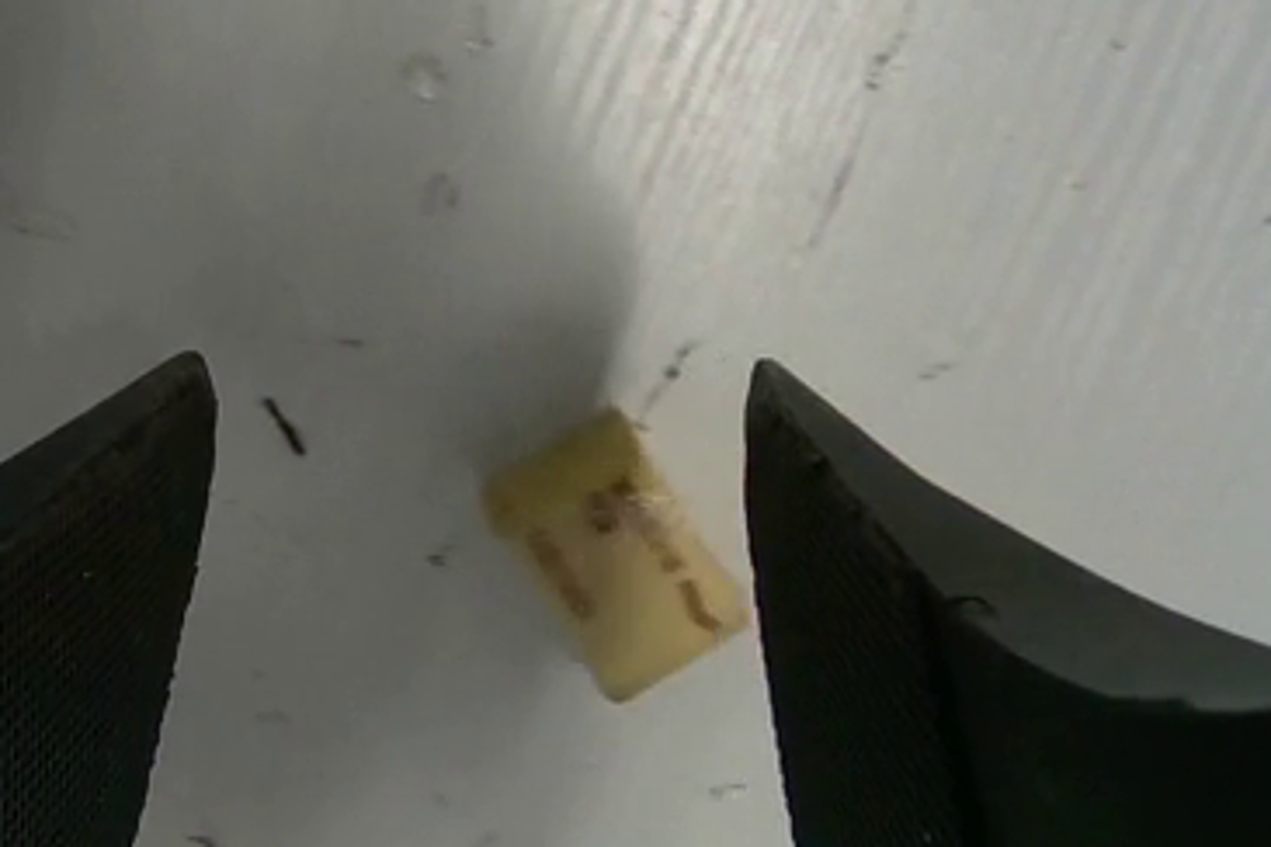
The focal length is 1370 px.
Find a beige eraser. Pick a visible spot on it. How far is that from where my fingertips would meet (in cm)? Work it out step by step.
Where the fingertips would meet: at (471, 391), depth ≈ 14.9 cm
Beige eraser: at (592, 515), depth ≈ 17.1 cm
Ahead = object depth - fingertip depth = 17.1 - 14.9 = 2.2 cm
Right of the fingertips ≈ 1.4 cm
Down from the fingertips ≈ 1.8 cm
Distance = √(ahead² + right² + down²) = √(2.2² + 1.4² + 1.8²) = 3.2 cm
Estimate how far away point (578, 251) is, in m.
0.177
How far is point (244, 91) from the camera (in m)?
0.166
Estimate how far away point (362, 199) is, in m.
0.172
